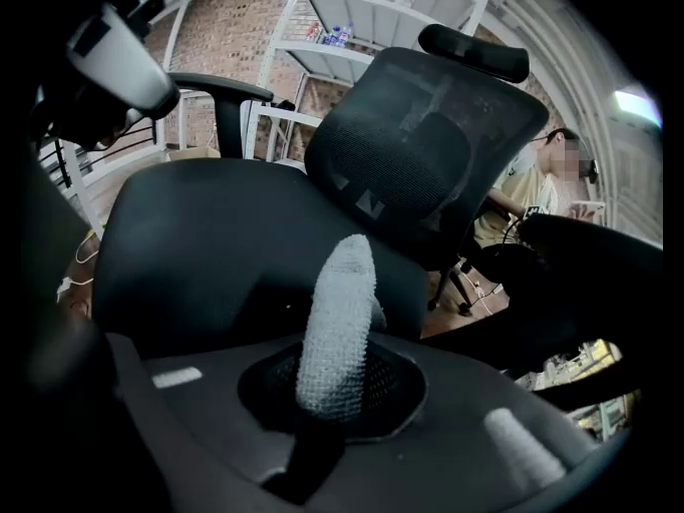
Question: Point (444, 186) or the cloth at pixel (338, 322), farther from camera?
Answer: point (444, 186)

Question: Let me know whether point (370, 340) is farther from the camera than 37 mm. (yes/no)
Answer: Yes

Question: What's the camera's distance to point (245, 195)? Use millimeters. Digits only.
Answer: 208

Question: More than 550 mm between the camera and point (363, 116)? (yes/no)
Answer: No

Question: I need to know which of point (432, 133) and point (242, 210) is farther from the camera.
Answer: point (432, 133)

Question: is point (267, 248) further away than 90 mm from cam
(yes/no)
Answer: Yes

